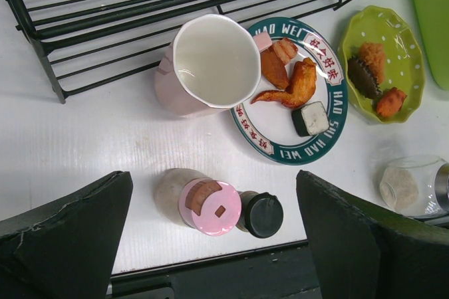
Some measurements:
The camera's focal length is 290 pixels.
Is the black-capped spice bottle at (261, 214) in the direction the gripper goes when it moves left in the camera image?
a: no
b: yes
a
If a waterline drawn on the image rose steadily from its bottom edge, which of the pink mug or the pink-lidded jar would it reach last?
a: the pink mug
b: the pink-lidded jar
a
